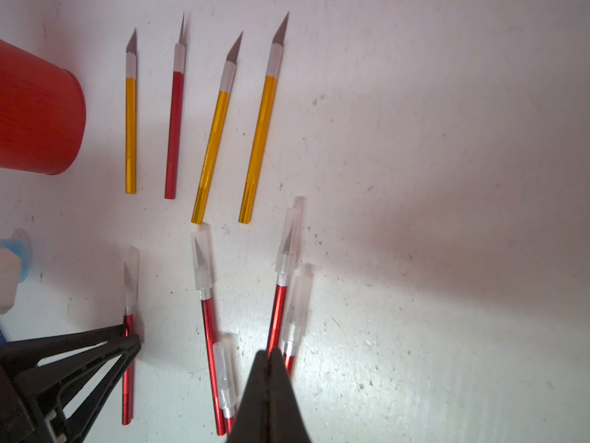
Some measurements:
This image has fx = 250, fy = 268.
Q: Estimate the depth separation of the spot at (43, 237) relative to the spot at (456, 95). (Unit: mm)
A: 107 mm.
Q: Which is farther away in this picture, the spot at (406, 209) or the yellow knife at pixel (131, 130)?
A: The yellow knife at pixel (131, 130).
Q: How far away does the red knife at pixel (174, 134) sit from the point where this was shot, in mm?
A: 191 mm.
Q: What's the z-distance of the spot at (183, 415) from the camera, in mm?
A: 196 mm.
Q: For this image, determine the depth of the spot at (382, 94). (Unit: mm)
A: 153 mm.
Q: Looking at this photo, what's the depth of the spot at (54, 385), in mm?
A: 151 mm.
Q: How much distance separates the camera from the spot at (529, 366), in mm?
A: 135 mm.
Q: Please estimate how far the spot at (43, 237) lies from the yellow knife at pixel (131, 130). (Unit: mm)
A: 171 mm.
